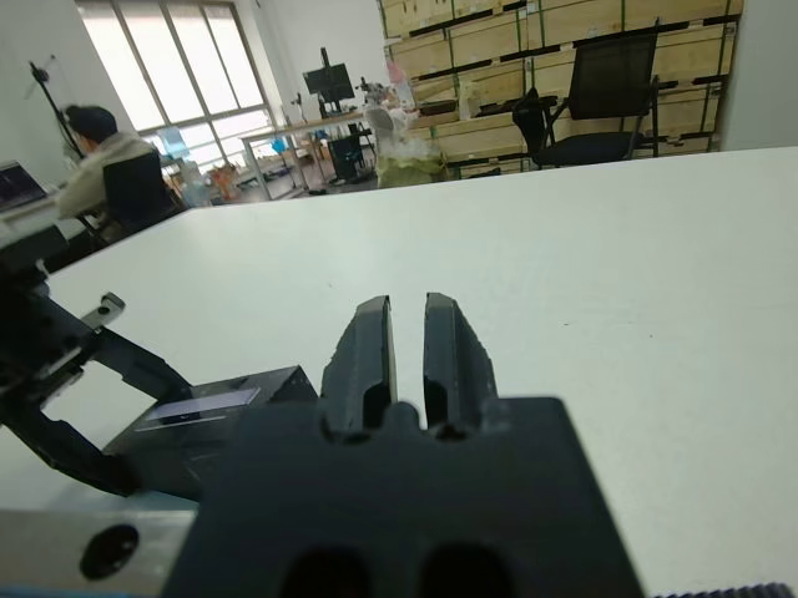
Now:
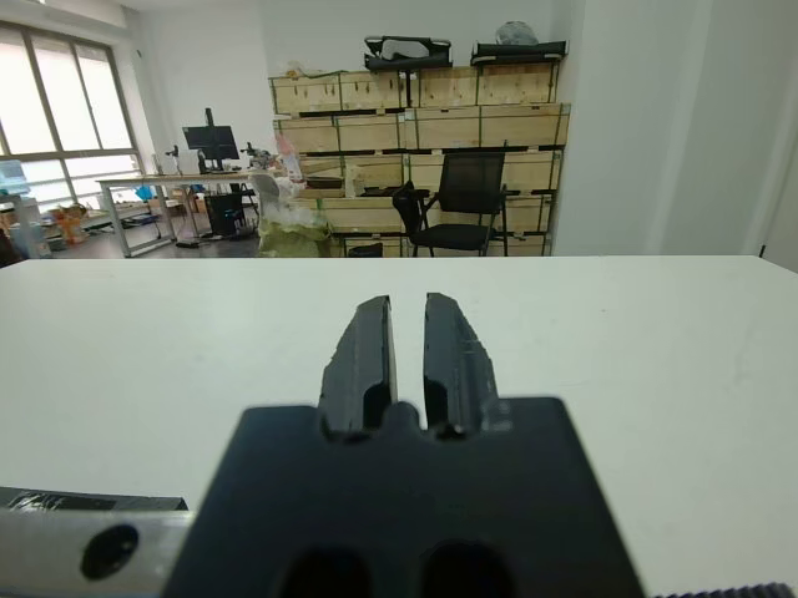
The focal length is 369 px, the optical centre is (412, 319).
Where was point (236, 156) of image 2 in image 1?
[352, 94]
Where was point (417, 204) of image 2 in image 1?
[541, 116]
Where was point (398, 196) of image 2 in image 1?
[519, 109]
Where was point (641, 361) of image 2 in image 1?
out of view
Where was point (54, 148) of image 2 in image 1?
[202, 113]
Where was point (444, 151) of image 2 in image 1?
[576, 44]
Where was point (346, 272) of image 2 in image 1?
[459, 196]
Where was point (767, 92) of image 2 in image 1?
out of view
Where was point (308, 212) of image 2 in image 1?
[422, 143]
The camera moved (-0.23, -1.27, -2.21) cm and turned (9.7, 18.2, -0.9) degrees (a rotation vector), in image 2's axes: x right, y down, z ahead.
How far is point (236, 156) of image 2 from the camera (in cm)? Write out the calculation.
Match in image 1: (352, 94)
Lens distortion: small
Without the rotation = (352, 94) rotated by (-9.7, -18.2, 0.9) degrees = (235, 153)
Shift in y = 153 - 156 = -3 px, too small to triangulate
Depth ~ 360.7 cm
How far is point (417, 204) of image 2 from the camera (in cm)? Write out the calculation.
Match in image 1: (541, 116)
Lens distortion: small
Without the rotation = (541, 116) rotated by (-9.7, -18.2, 0.9) degrees = (416, 201)
Shift in y = 201 - 204 = -3 px, too small to triangulate
Depth ~ 247.1 cm
